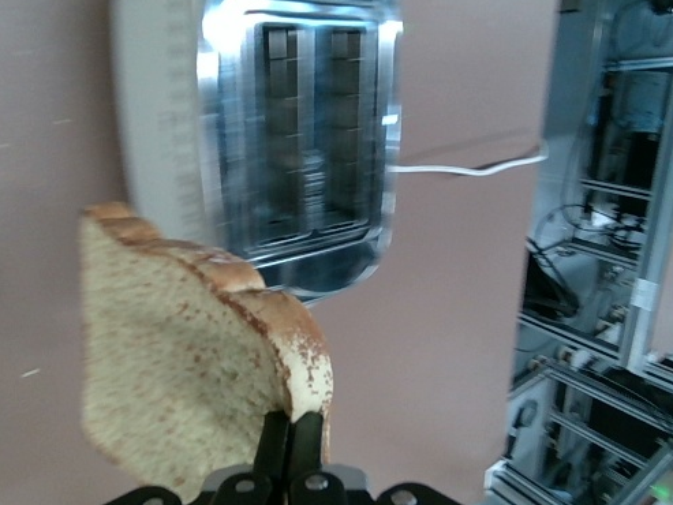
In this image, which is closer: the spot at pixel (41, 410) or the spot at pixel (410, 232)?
spot at pixel (41, 410)
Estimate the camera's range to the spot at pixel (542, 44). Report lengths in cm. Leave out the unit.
76.9
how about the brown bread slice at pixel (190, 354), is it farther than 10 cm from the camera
yep
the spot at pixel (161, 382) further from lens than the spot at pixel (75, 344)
nope
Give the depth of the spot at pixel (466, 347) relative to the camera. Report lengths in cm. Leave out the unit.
86.5
